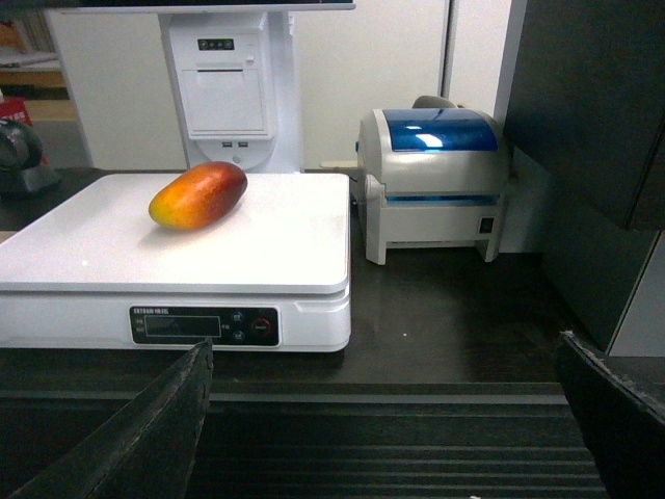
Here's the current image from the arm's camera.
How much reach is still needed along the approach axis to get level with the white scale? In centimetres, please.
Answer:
21.9 cm.
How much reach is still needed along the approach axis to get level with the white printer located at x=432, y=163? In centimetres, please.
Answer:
40.2 cm.
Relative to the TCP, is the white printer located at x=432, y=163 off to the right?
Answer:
Yes.
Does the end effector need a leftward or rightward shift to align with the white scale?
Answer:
Left.
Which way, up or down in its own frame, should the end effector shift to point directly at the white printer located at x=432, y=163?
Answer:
Down.
